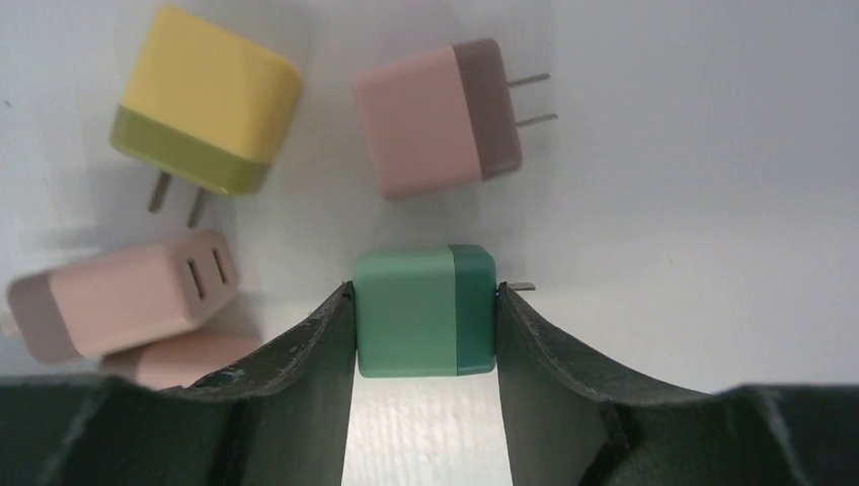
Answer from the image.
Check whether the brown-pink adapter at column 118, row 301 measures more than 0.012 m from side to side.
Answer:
yes
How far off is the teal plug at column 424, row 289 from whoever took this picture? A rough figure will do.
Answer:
The teal plug at column 424, row 289 sits about 14 cm away.
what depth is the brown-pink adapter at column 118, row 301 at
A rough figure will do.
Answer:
About 12 cm.
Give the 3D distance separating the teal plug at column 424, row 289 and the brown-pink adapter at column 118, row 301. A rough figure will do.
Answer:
Roughly 9 cm in a straight line.
